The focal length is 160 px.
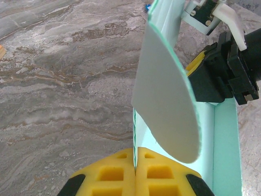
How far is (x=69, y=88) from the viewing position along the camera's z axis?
233mm

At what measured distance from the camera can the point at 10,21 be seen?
0.931 ft

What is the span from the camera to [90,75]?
25.3 cm

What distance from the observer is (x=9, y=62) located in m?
0.238

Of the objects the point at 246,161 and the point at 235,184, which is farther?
the point at 246,161

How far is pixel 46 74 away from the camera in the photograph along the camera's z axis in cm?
23.9

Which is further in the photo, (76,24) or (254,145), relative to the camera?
(76,24)

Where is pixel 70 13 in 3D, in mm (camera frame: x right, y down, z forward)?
(-127, -173, 325)

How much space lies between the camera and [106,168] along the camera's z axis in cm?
7.0

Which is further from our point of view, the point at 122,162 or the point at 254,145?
the point at 254,145

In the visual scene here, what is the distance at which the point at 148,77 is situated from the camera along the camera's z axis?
5.9 centimetres

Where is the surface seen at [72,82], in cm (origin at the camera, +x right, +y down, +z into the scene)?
(-9.0, -2.3, 23.9)

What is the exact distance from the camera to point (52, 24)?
298 mm

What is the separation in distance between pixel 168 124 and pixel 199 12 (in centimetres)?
15.9

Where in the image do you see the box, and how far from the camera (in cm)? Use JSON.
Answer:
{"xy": [224, 134], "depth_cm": 19.9}

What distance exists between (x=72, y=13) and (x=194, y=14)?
25.9 centimetres

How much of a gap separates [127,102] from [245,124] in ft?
0.635

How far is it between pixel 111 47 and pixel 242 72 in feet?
0.695
